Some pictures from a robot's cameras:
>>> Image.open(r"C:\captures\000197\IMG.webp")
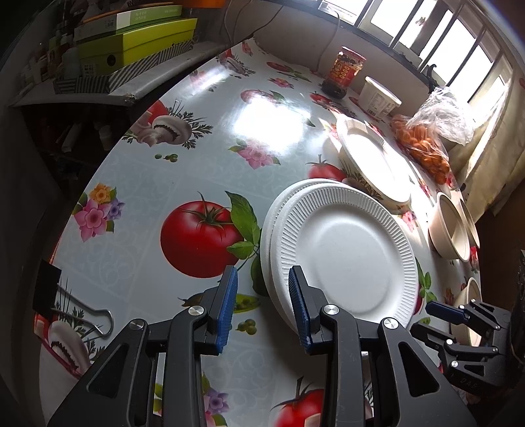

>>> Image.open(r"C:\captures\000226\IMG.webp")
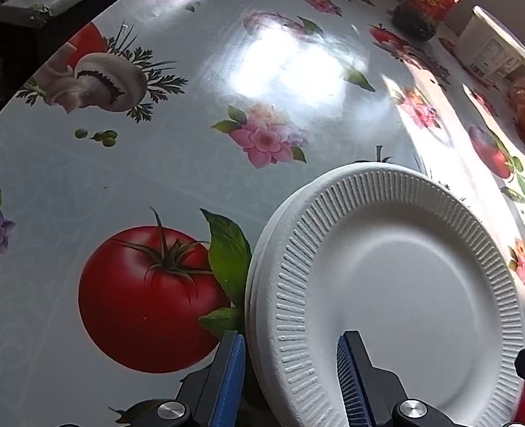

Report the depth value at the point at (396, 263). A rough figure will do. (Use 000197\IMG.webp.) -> about 19 centimetres
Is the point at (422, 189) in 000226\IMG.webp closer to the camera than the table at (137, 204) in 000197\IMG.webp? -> no
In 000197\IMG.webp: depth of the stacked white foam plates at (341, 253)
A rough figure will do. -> about 18 centimetres
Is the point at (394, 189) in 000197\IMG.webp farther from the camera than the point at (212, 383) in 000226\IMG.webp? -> yes
